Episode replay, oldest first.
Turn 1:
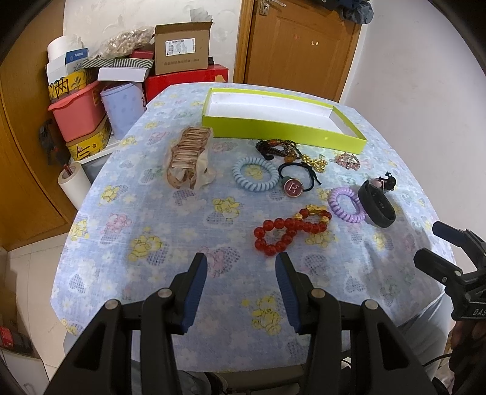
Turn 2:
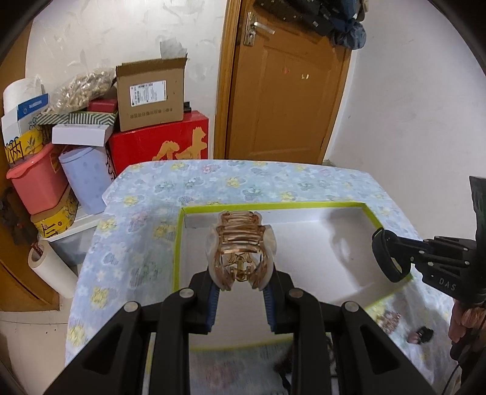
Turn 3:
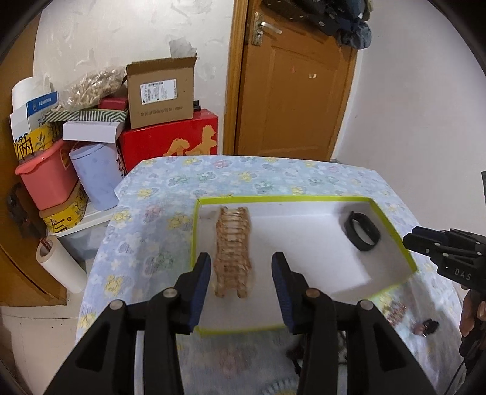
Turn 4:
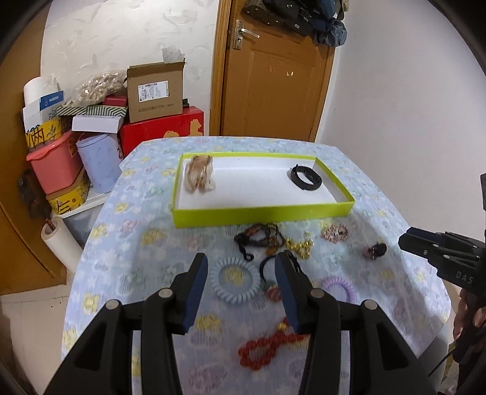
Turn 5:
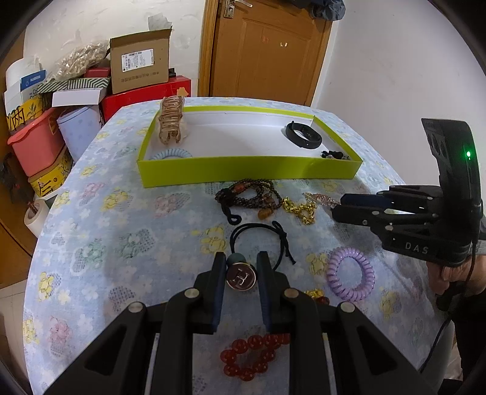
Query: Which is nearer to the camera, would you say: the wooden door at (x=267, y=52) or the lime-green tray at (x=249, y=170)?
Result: the lime-green tray
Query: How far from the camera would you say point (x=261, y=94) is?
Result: 101.1 cm
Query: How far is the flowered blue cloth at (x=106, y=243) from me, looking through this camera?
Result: 12.8 cm
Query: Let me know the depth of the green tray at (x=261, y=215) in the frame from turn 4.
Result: 24.1 cm
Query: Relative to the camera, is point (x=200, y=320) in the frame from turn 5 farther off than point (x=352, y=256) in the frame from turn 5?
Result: no
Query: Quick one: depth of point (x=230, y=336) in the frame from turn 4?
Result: 14.3 cm
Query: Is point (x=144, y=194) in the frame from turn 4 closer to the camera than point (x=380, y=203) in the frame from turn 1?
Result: no
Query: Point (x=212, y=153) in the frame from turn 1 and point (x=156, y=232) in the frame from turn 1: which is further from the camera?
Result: point (x=212, y=153) in the frame from turn 1
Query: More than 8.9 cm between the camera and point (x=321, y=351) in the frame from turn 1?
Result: no
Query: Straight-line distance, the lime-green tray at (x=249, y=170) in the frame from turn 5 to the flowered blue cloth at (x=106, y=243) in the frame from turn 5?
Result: 15.3 cm
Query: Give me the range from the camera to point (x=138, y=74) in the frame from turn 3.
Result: 43.1 cm
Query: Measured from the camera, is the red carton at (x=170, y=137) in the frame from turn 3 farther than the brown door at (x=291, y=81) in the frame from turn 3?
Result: no
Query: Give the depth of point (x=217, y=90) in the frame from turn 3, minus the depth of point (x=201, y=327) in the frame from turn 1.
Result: 63.0 cm
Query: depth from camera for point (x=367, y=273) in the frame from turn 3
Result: 18.9 cm
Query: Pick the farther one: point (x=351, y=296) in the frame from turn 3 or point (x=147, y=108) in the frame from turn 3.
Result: point (x=147, y=108) in the frame from turn 3
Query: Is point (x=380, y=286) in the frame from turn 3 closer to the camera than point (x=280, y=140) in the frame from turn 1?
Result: yes
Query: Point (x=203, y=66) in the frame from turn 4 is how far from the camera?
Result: 74.3 cm
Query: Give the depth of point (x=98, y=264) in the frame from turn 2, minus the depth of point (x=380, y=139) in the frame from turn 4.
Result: -77.5 cm
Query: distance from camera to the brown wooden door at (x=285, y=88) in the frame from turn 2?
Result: 83.5 cm
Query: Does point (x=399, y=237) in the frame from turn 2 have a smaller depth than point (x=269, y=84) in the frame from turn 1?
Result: yes
